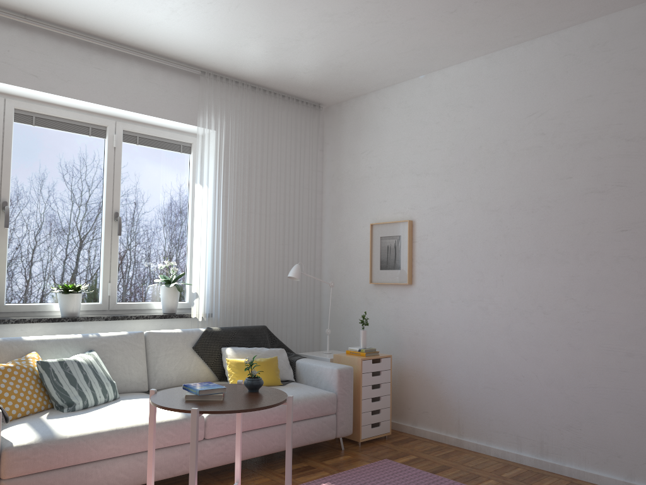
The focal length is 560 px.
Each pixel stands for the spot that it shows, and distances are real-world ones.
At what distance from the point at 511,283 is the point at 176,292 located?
253 centimetres

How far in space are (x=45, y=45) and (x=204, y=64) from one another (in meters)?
1.15

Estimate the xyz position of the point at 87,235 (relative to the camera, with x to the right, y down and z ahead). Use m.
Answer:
(-1.76, -0.12, 4.18)

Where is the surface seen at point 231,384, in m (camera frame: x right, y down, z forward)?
(-0.46, 0.67, 2.84)

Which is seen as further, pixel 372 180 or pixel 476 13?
pixel 372 180

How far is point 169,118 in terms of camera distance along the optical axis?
4.37 meters

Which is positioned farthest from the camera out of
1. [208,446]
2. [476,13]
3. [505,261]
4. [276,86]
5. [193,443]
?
[276,86]

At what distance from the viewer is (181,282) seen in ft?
15.4

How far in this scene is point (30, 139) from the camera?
394 cm

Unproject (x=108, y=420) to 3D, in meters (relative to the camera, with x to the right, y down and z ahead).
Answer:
(-1.14, 0.89, 2.96)

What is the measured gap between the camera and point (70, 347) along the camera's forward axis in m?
3.49

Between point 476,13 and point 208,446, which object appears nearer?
point 208,446

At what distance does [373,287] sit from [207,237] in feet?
4.89

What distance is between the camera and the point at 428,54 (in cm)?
417

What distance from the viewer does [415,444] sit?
4.19 meters

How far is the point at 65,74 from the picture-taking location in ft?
12.7

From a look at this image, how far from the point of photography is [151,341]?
3873mm

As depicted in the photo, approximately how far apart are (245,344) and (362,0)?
2564mm

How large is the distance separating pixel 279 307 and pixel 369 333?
83 cm

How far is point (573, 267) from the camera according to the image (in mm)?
3598

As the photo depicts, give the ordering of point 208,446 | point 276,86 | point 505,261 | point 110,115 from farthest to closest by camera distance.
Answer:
point 276,86
point 110,115
point 505,261
point 208,446

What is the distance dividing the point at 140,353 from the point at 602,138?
10.8 ft

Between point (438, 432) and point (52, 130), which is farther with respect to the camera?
point (438, 432)
